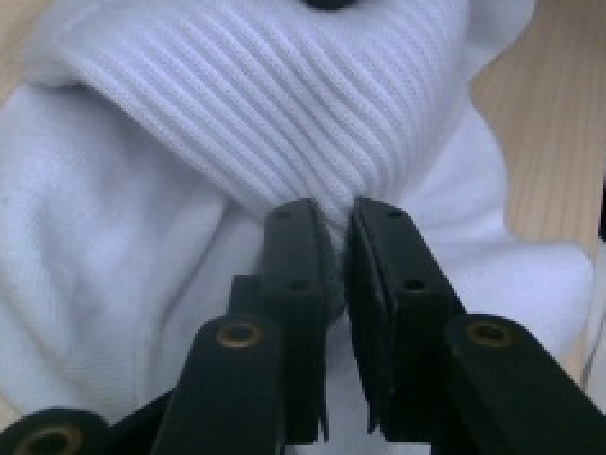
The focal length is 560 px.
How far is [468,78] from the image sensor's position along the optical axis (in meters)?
0.179

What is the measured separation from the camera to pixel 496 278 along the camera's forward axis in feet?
0.409

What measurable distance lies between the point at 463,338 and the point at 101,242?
7.1 cm

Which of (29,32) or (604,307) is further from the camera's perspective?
(604,307)

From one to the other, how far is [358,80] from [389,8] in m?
0.029

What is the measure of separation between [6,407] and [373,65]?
0.087 metres

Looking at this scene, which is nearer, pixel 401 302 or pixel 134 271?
pixel 401 302

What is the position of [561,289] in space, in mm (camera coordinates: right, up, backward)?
(59, -14, -130)

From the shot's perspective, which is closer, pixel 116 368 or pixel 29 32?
pixel 116 368

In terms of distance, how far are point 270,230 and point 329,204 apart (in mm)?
16

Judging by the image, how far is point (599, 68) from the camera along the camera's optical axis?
0.710ft

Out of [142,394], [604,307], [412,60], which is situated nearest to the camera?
[142,394]

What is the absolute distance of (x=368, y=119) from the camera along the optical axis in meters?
0.098

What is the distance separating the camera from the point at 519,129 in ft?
0.597

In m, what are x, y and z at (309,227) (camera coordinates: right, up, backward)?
(0.001, 0.000, -0.090)

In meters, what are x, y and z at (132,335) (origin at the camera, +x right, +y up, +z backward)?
(-0.028, -0.018, -0.092)

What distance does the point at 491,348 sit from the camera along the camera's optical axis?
0.067 m

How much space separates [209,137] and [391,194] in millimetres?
45

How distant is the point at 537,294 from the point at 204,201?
77 millimetres

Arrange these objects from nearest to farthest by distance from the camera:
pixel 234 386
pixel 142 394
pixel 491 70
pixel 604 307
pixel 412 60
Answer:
1. pixel 234 386
2. pixel 142 394
3. pixel 412 60
4. pixel 491 70
5. pixel 604 307

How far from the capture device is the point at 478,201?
0.486 ft

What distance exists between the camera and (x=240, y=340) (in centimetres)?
6.8

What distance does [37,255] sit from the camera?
9.9 cm
